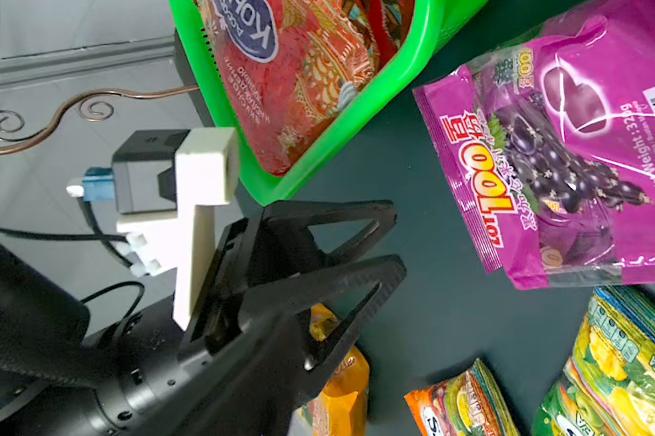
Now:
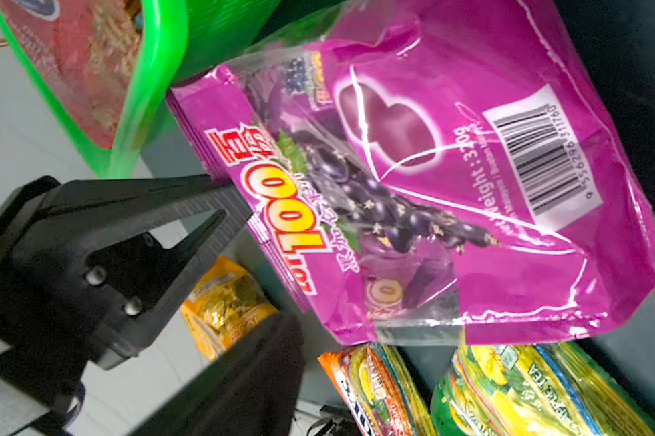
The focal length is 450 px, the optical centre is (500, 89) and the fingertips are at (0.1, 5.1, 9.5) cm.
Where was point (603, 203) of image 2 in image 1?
out of view
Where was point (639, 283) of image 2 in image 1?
out of view
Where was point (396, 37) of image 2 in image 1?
[590, 32]
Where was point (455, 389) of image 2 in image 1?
[566, 399]
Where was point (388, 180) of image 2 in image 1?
[570, 142]
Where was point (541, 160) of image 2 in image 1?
out of view
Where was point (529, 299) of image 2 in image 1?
out of view
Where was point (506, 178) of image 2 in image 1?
out of view
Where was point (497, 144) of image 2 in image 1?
[653, 117]
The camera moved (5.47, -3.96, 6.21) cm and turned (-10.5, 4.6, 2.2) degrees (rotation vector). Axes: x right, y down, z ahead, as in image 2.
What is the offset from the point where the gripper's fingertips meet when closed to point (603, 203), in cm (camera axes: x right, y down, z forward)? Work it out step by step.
In image 1: out of view, so can't triangulate
Estimated depth ≈ 14.1 cm
Right of the camera ≈ 3.2 cm
Down from the camera ≈ 3.3 cm
Offset = (right, down, depth) − fingertips = (3.2, 3.3, 14.1) − (0.1, 5.1, 9.5) = (3.1, -1.8, 4.6) cm
Would the fingertips close on that exact spot? no
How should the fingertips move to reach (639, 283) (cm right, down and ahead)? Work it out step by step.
In image 1: out of view, so can't triangulate
Estimated depth ≈ 14.5 cm
Right of the camera ≈ 4.5 cm
Down from the camera ≈ 5.9 cm
Offset = (right, down, depth) − fingertips = (4.5, 5.9, 14.5) − (0.1, 5.1, 9.5) = (4.4, 0.8, 5.0) cm
Would the fingertips close on that exact spot? no
